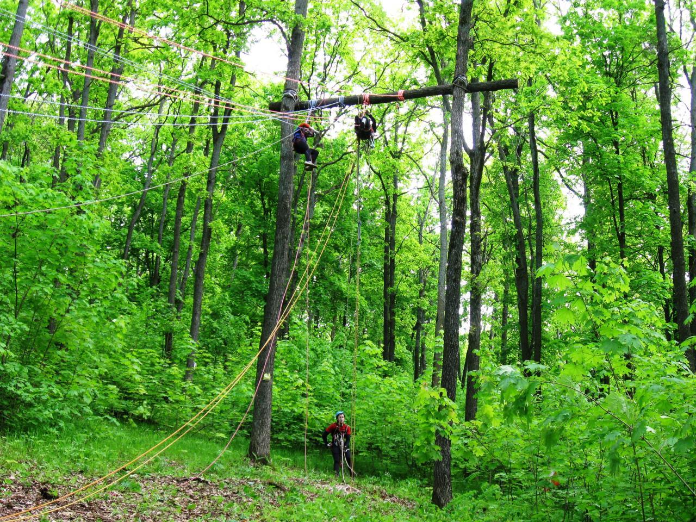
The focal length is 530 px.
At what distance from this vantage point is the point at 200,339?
2262cm

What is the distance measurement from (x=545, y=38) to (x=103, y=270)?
10417 mm

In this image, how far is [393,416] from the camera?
44.8 feet

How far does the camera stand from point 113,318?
995cm

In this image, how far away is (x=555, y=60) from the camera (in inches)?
477

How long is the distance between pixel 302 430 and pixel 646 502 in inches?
398

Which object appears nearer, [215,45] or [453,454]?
[453,454]

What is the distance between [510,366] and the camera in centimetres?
438

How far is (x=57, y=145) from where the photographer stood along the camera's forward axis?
14.2 meters

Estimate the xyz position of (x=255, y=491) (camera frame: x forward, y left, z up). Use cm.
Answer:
(842, 149, -370)

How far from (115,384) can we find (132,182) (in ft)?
51.5

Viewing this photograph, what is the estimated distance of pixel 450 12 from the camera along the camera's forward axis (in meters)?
12.2

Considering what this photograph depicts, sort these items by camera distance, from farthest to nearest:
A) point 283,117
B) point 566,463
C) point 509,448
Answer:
point 283,117, point 509,448, point 566,463

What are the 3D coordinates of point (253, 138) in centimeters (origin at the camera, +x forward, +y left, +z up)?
(2561, 462, 597)

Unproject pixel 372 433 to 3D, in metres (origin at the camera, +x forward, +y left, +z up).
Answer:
(14.00, -0.64, -4.60)

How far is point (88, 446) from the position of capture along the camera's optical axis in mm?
8461

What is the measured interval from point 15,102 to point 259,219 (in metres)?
10.2

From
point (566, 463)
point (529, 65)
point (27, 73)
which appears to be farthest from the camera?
point (27, 73)

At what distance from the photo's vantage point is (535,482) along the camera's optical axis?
282 inches

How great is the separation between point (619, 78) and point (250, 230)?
15784 mm

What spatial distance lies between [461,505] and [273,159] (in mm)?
17872

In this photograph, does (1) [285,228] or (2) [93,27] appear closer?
(1) [285,228]
